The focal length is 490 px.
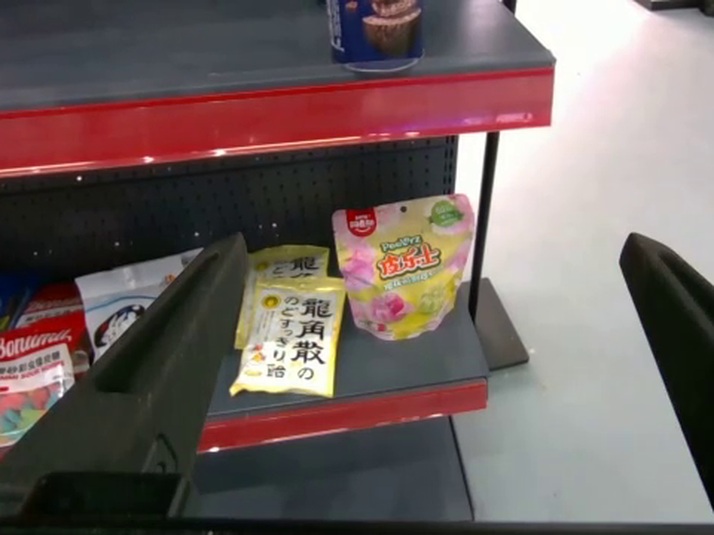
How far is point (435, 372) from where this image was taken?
0.658 meters

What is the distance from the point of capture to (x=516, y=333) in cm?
129.4

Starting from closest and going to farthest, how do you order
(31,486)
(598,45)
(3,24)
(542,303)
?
(31,486) < (3,24) < (542,303) < (598,45)

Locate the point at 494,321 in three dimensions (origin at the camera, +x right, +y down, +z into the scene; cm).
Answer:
(38.3, 15.1, 132.5)

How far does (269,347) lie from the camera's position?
26.33 inches

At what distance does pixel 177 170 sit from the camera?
0.721 m

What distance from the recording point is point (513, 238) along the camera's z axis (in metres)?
1.577

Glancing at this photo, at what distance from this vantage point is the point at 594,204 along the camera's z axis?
1658mm

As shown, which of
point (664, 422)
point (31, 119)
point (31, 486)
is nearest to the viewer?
point (31, 486)

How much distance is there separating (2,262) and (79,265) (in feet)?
0.349

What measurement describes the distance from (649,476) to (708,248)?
2.794 feet

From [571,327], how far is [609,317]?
0.397 ft

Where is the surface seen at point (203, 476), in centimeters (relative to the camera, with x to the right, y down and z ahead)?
(-30.0, 41.6, 100.1)

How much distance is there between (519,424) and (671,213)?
101.1 cm

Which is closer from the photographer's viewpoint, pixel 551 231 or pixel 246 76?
pixel 246 76

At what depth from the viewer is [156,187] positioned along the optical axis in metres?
0.736

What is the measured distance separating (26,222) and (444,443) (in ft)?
2.715

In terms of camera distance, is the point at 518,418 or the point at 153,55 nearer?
the point at 153,55

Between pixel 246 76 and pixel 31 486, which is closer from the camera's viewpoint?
pixel 31 486

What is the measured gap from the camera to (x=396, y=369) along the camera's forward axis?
0.666 metres

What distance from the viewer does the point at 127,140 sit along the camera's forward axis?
333mm

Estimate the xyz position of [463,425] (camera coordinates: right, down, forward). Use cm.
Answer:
(25.9, 38.1, 115.8)

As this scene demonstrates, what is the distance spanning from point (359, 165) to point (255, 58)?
1.265 ft
